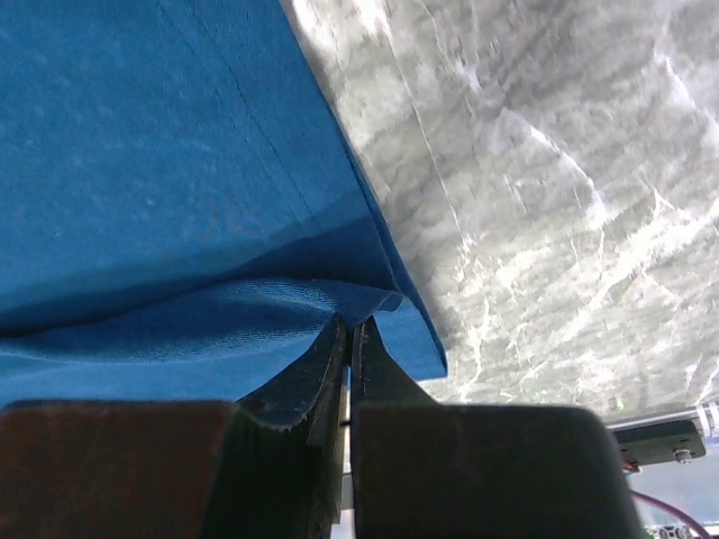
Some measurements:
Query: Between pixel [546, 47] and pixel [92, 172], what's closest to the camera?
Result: pixel [546, 47]
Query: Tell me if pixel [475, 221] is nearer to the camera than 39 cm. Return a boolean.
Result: True
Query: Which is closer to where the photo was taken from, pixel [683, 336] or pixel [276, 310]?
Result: pixel [276, 310]
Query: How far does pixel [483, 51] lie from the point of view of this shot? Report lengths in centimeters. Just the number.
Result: 10.9
